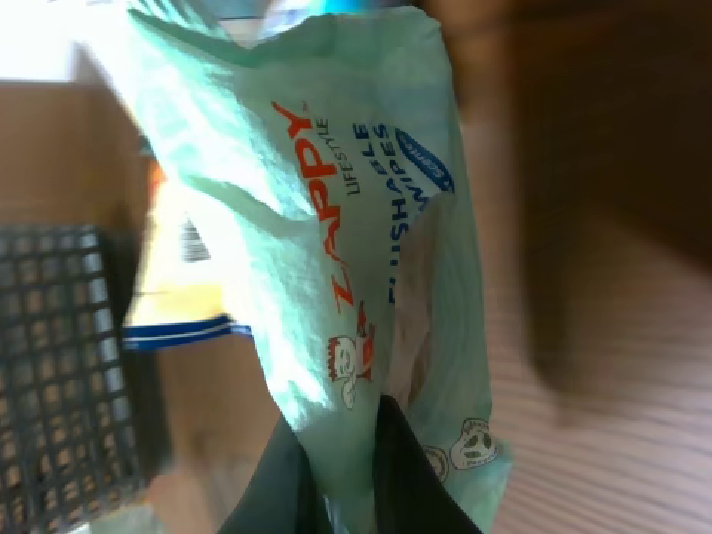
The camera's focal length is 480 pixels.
> Give the 3D distance separating the wipes pack seen at x=330, y=223 and the surface at x=270, y=134.
Approx. 1.8 cm
> Give an estimate of the distance between the surface at x=401, y=441 and the surface at x=462, y=22.
Approx. 12.1 cm
> Would the surface at x=525, y=307 be more than 7 cm from the camera in this shot? Yes or no?
Yes
